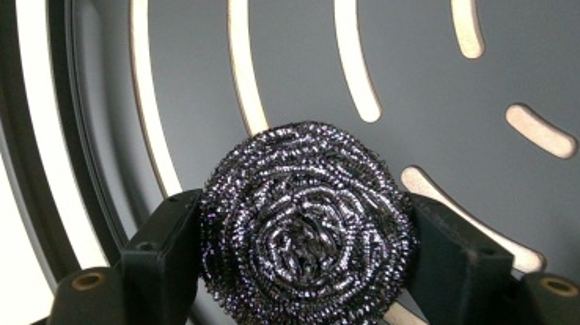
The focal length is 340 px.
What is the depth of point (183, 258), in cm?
7.1
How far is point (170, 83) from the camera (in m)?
0.135
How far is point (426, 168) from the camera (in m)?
0.123
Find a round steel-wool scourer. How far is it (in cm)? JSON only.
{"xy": [310, 244], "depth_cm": 7.1}
